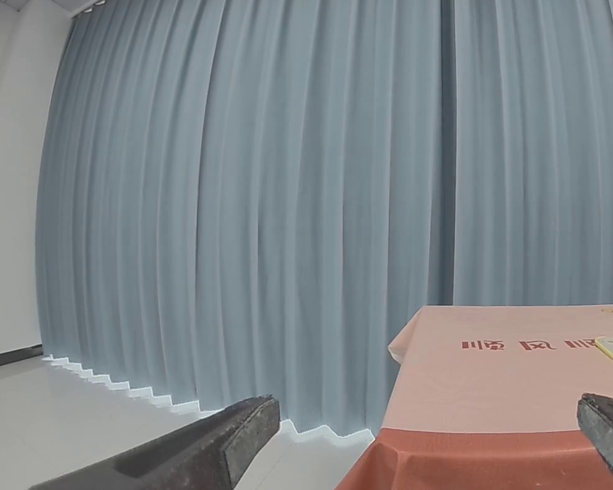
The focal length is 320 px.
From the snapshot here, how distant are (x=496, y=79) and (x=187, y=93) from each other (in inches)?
62.01

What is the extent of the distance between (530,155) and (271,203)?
3.784 feet

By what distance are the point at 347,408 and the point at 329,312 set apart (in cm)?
44.9

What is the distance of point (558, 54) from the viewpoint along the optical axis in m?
0.981

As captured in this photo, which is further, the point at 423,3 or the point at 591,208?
the point at 423,3

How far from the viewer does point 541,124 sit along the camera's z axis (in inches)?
40.67

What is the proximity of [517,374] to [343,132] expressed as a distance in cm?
122.2

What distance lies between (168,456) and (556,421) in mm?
285

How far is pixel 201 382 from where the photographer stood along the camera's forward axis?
1658mm

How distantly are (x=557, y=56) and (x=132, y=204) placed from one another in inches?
90.79

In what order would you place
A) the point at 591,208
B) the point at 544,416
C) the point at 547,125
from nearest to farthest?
the point at 544,416, the point at 591,208, the point at 547,125

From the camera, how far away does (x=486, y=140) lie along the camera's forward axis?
1.129 m

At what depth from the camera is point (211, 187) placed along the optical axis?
1635 mm

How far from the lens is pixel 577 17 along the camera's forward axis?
92.8 centimetres

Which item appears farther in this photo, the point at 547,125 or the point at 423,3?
the point at 423,3

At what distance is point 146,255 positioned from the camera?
5.941 feet

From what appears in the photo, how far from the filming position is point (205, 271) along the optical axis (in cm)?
165.0

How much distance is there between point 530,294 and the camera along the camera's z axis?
1070 millimetres

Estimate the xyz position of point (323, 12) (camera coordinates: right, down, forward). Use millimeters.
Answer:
(11, -1142, 1416)

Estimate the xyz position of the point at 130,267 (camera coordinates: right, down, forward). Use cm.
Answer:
(-102.9, 12.6, 187.0)

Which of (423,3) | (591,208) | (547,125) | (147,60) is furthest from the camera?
(147,60)

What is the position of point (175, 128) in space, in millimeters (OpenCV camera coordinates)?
(-737, -613, 1744)

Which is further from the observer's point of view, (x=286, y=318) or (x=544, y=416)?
(x=286, y=318)
